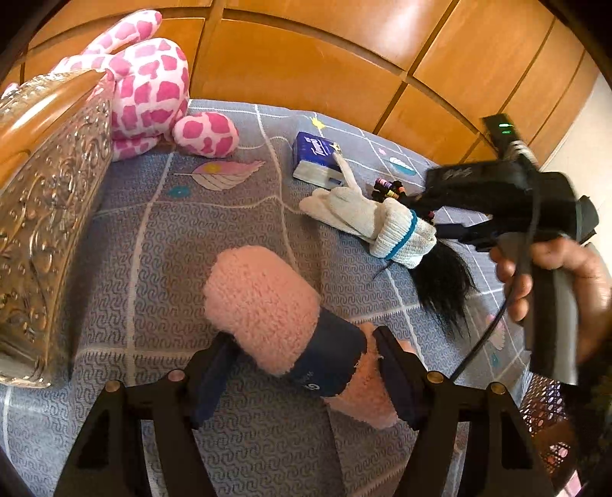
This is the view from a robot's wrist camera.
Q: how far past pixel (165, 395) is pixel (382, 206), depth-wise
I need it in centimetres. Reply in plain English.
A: I'd say 11.9 cm.
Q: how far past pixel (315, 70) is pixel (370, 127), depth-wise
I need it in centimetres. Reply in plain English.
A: I'd say 13.4 cm.
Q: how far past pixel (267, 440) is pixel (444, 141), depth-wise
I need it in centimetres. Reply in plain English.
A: I'd say 42.3 cm.
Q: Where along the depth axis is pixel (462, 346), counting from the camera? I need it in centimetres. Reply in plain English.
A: The camera is 17.7 cm from pixel (462, 346).
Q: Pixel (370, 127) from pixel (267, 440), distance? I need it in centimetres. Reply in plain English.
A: That's roughly 56.0 cm.
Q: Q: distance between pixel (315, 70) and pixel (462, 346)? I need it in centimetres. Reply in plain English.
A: About 46.7 cm.
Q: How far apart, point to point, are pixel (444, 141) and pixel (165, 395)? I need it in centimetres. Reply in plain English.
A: Straight line: 75.0 cm.
